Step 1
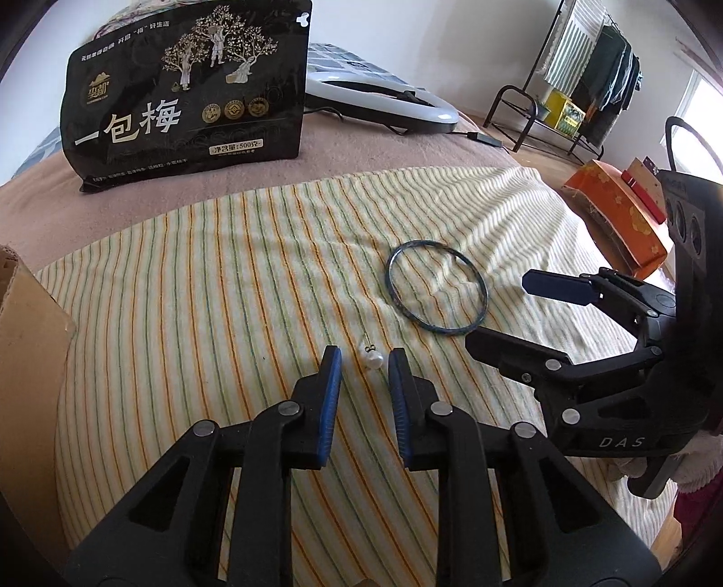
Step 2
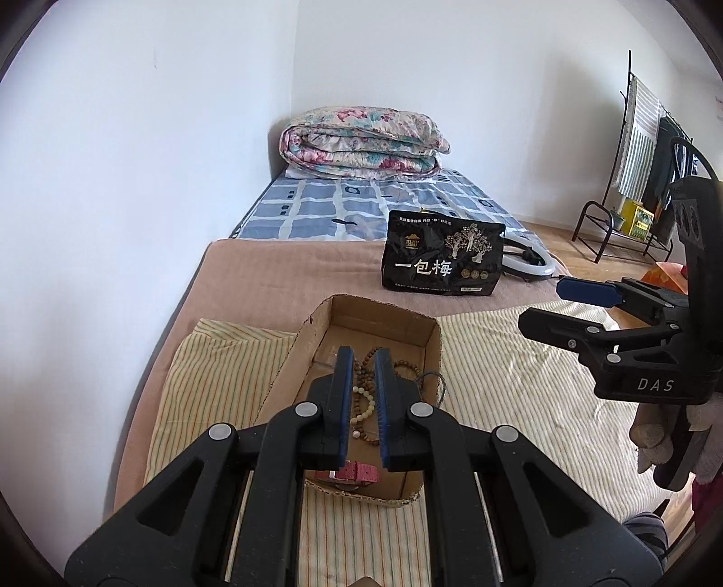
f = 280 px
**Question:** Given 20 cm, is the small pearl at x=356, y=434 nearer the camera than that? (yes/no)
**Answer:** No.

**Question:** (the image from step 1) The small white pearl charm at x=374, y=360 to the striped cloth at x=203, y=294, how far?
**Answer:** It's about 10 cm.

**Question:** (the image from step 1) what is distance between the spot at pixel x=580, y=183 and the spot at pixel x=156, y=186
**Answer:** approx 172 cm

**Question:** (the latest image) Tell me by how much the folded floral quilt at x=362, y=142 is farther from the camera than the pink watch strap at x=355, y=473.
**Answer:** It's 87 cm deeper.

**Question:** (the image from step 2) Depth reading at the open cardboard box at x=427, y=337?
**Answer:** The camera is 40 cm from the open cardboard box at x=427, y=337.

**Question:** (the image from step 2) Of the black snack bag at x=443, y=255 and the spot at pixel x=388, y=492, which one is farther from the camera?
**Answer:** The more distant is the black snack bag at x=443, y=255.

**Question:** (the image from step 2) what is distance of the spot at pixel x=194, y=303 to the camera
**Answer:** Close to 45 cm.

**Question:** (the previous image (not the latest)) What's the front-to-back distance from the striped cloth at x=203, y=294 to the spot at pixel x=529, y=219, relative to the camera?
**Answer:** Just about 12 cm.

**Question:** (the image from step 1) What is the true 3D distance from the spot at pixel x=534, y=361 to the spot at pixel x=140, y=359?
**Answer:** roughly 19 cm

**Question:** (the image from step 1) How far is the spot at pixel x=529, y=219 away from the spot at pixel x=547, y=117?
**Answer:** About 195 cm apart.

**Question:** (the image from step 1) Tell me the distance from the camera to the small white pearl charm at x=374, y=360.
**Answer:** It's roughly 13 cm from the lens.

